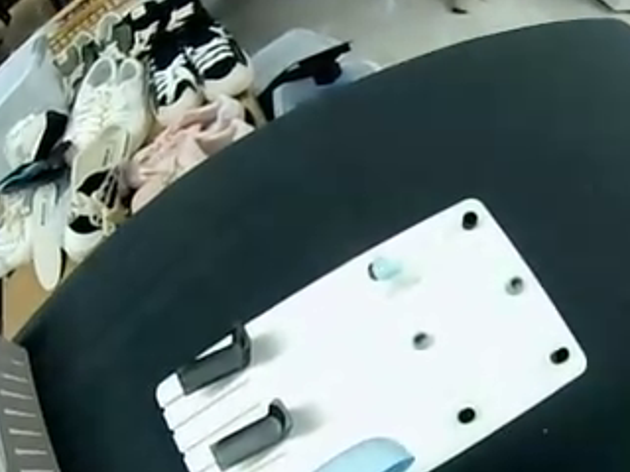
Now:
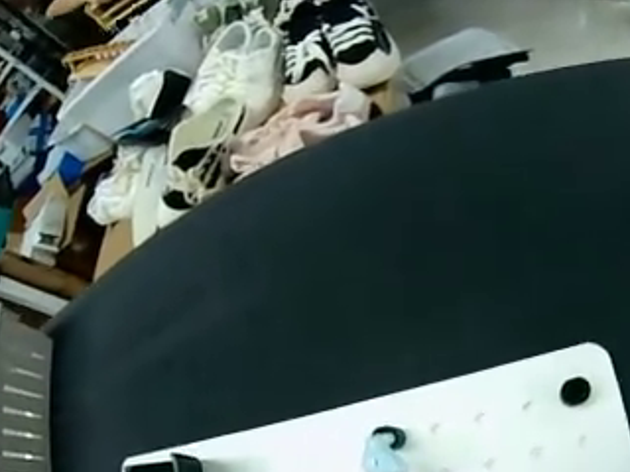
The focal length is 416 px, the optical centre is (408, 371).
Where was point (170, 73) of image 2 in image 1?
[51, 113]
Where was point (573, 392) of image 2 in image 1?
[469, 223]
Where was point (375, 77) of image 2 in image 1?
[239, 87]
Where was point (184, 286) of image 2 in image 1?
[173, 244]
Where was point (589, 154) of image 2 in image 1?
[440, 106]
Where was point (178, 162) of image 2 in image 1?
[82, 188]
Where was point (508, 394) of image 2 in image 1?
[433, 232]
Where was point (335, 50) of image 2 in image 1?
[201, 69]
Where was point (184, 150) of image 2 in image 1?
[87, 176]
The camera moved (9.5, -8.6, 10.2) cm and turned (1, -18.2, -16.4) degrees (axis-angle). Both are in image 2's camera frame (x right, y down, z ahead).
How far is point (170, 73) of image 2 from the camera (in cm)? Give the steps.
Same point in image 1: (51, 113)
Lens distortion: too large to triangulate
Depth ~ 53.2 cm
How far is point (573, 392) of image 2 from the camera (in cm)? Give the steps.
Same point in image 1: (469, 223)
Lens distortion: too large to triangulate
Depth ~ 15.4 cm
